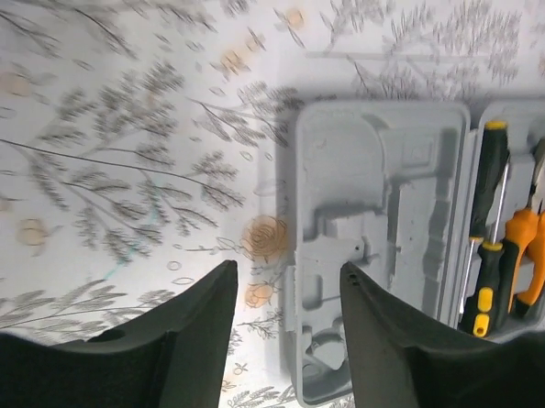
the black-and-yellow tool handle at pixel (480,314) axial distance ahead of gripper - 5 centimeters.
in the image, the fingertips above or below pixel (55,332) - Above.
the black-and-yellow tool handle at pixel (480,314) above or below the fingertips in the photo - Below.
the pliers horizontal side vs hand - Right.
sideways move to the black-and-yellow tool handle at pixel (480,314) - Right by 15 centimeters.
